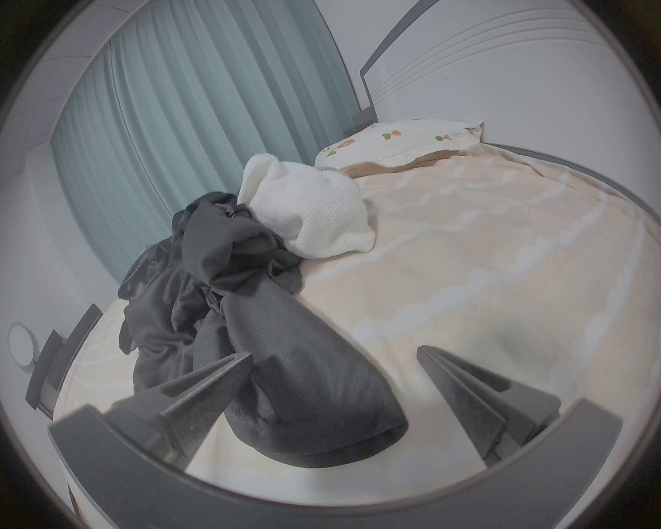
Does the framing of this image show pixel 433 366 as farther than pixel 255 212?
No

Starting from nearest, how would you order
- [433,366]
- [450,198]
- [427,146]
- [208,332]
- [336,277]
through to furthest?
[433,366] < [208,332] < [336,277] < [450,198] < [427,146]

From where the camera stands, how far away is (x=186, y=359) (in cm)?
12.8

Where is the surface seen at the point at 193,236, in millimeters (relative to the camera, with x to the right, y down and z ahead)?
(-128, -27, 141)

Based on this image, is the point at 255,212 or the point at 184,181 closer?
the point at 255,212

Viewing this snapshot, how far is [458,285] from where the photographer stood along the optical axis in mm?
109

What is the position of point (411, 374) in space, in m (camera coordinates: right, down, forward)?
(0.044, 0.058, 0.081)

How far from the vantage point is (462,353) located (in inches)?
3.01

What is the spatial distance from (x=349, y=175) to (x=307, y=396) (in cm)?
38.4

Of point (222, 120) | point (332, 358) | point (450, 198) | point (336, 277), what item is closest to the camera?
point (332, 358)

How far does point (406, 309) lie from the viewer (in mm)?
113

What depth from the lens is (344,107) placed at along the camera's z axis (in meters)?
1.016

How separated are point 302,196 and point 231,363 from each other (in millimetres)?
148

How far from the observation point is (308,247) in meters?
0.178

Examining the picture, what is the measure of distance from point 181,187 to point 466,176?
174.0 centimetres

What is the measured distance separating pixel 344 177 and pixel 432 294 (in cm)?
15.8

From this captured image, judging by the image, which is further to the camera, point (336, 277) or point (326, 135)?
point (326, 135)

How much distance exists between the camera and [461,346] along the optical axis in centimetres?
8.0

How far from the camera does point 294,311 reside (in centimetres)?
12.4

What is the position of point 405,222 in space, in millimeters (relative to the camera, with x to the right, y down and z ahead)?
(88, -50, 195)

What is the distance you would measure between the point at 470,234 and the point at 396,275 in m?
0.087

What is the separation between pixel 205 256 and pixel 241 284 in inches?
1.63

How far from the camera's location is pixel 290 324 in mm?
115
